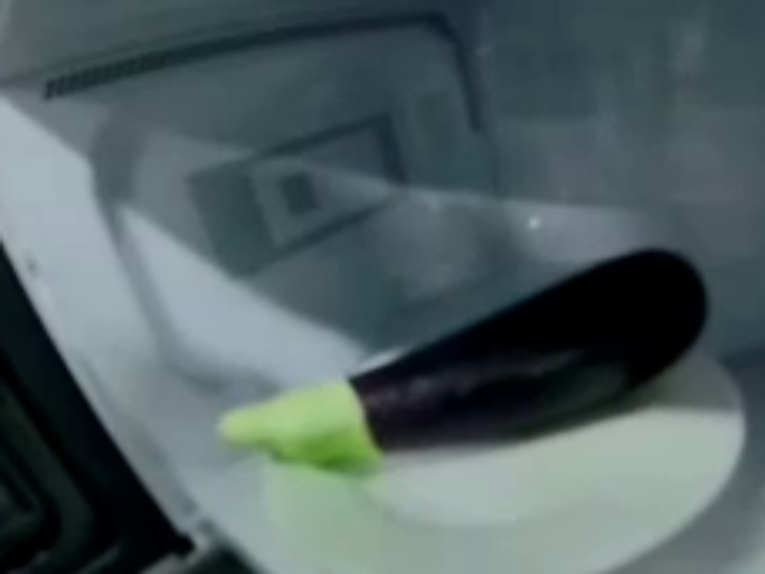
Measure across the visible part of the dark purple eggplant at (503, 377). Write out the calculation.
True span ≈ 13.6 cm
Edge pixels: (299, 462), (706, 295)
Span in the image = sqrt((706 - 299)^2 + (462 - 295)^2) = 440 px
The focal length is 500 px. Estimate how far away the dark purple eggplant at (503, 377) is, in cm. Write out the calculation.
Distance = focal length * true span / span in the image = 500 * 13.6 / 440 = 15.5 cm
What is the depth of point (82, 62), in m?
0.14
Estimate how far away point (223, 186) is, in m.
0.21
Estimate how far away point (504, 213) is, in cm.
32.9
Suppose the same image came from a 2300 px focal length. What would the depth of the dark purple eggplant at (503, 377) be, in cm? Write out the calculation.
Distance = focal length * true span / span in the image = 2300 * 13.6 / 440 = 71.1 cm
